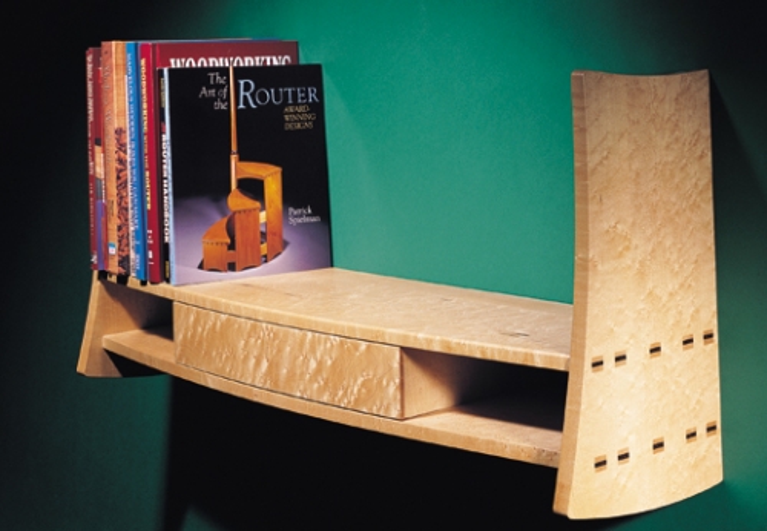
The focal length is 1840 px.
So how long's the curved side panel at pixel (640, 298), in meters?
0.45 meters
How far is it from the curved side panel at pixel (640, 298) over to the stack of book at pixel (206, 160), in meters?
0.69 meters
